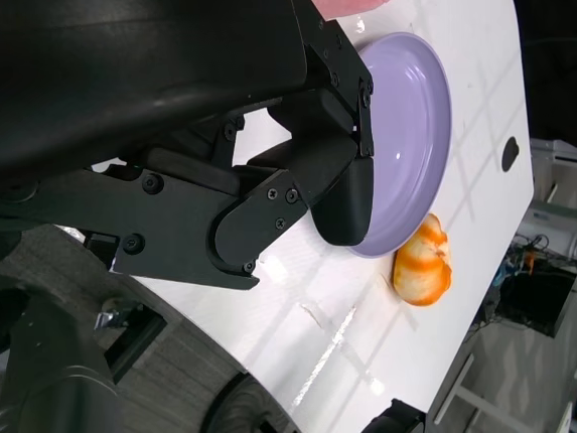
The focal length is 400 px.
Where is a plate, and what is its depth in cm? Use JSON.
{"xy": [415, 142], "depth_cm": 42.4}
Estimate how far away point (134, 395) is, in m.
1.051
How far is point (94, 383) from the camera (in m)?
0.415
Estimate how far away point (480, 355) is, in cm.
299.8
